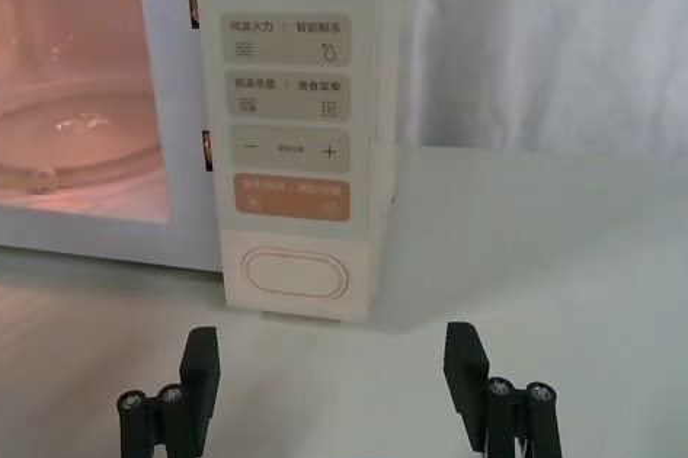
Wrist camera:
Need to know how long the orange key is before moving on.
0.059 meters.

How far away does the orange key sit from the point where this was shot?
0.286 meters.

